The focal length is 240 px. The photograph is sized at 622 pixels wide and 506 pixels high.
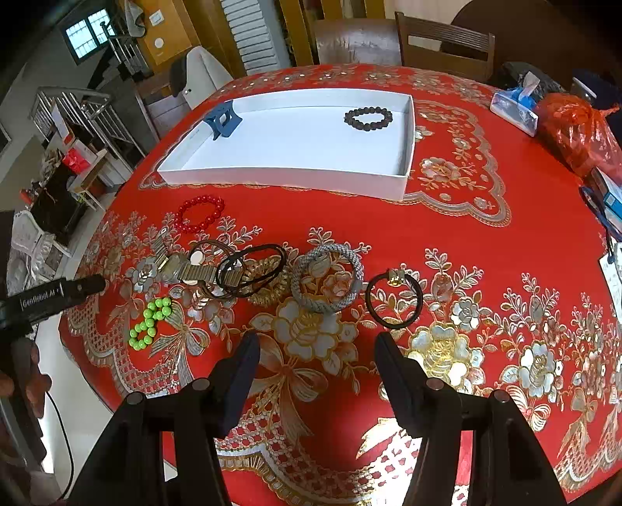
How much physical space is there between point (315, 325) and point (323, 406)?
6.1 cm

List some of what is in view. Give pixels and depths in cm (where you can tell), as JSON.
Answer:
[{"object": "black bead bracelet", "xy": [368, 118]}, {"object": "orange plastic bag", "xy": [579, 132]}, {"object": "white tray", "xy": [288, 171], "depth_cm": 21.8}, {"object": "grey braided band", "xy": [329, 282]}, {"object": "brown hair tie", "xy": [393, 300]}, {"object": "red bead bracelet", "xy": [200, 213]}]

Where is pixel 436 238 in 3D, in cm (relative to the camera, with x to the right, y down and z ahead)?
(10.9, -3.3, 19.0)

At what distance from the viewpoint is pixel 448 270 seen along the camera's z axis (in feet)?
0.579

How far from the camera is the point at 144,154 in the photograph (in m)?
1.674

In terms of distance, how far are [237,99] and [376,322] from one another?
44.0 cm

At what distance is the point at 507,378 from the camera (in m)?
0.129

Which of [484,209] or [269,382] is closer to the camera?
[269,382]

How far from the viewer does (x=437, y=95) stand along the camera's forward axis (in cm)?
31.5

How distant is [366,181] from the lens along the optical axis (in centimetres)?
20.1

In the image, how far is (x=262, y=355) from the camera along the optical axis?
0.173 m

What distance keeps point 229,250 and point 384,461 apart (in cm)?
22.3

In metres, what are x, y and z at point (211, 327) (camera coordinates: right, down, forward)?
(-0.088, 0.044, 0.190)

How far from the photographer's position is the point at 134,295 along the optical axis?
8.81 inches

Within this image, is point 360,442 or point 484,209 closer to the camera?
point 360,442

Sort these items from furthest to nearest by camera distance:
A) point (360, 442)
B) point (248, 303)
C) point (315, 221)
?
point (315, 221) > point (248, 303) > point (360, 442)

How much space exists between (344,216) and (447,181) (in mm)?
125

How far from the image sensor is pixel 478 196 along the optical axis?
20.3 cm
